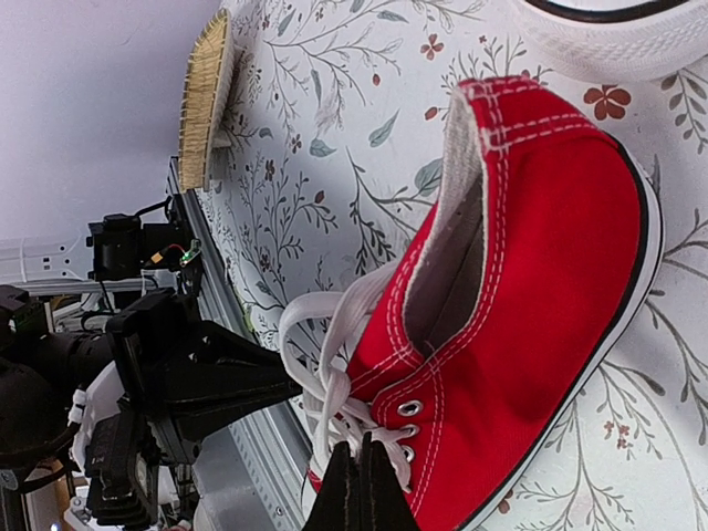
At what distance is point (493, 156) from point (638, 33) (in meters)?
0.056

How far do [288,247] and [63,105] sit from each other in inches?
21.49

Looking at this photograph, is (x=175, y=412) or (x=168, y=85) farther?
(x=168, y=85)

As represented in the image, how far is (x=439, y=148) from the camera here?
0.165 metres

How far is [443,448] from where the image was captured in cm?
13.0

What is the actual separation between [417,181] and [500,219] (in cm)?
9.8

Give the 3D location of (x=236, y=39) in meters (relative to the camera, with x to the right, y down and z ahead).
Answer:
(-0.141, -0.265, 0.378)

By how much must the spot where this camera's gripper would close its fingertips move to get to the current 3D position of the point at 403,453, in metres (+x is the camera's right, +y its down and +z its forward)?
(0.017, 0.022, 0.042)

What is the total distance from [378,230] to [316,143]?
8.6cm

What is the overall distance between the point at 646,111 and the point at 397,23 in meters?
0.141

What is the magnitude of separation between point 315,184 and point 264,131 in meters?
0.103

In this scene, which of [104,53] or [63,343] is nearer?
[63,343]

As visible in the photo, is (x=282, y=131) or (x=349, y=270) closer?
(x=349, y=270)

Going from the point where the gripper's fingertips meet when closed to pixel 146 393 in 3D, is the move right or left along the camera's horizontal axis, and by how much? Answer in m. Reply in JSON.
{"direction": "left", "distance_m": 0.114}

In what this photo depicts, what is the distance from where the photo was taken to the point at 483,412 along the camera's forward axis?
11.3cm

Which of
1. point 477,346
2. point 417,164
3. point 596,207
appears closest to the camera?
point 596,207

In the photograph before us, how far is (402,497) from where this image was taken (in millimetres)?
66

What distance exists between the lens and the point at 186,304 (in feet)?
0.706

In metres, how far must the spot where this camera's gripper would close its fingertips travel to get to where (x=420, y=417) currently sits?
0.042

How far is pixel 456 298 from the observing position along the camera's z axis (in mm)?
112

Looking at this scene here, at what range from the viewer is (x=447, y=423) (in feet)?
0.419

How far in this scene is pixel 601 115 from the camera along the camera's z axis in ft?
0.347

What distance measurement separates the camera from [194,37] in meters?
0.520

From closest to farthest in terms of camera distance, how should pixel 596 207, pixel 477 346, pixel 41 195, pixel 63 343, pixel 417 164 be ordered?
pixel 596 207
pixel 477 346
pixel 417 164
pixel 63 343
pixel 41 195

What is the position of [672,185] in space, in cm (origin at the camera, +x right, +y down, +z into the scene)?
(10.1, -2.5, 8.9)

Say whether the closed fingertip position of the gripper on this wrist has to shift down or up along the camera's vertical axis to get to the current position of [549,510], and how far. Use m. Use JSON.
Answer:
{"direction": "down", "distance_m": 0.051}

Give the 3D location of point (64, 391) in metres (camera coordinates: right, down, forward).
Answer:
(-0.182, 0.080, 0.178)
